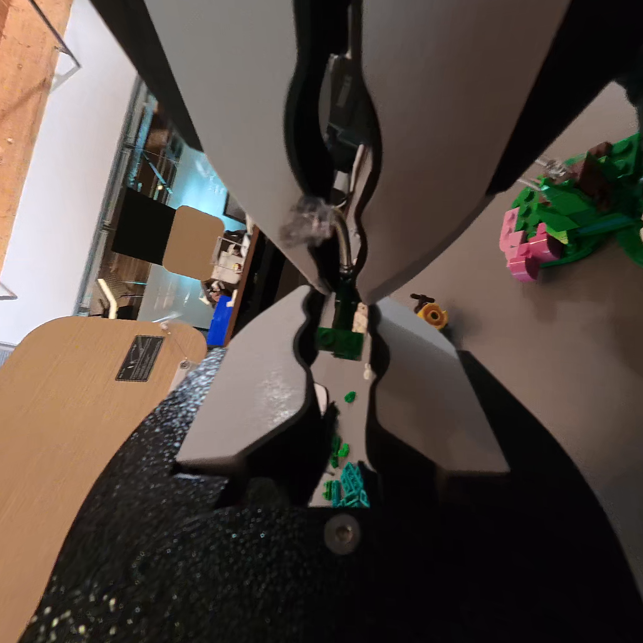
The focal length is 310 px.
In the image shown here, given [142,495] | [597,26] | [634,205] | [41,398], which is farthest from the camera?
[41,398]

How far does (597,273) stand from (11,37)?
4.917m

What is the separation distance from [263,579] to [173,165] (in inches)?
179.50

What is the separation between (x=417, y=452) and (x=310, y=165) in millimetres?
67

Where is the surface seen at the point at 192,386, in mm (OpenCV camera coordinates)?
(-33, 17, 82)

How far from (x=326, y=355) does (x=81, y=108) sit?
4.365 meters

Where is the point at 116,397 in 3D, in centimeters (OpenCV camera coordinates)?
(-24.9, 9.2, 39.6)

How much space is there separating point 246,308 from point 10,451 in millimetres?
1437

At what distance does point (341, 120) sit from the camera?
421 millimetres

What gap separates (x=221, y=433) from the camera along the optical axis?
0.070m

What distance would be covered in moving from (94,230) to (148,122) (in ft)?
4.542

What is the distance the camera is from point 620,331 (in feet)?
0.330

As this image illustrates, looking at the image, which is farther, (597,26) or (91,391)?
(91,391)

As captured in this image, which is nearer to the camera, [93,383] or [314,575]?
[314,575]

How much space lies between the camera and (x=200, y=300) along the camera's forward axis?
386.7cm

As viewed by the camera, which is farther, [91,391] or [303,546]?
[91,391]

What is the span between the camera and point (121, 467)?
0.212 feet

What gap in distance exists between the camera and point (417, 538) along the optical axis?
1.91 inches

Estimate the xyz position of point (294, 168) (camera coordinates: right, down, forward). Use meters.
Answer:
(-0.006, -0.032, 0.066)

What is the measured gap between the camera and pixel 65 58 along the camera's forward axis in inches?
126.39

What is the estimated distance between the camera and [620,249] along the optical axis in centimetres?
10.7

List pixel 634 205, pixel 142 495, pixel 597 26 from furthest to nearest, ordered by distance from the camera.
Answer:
pixel 634 205, pixel 142 495, pixel 597 26

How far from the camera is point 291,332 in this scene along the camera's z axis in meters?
0.101
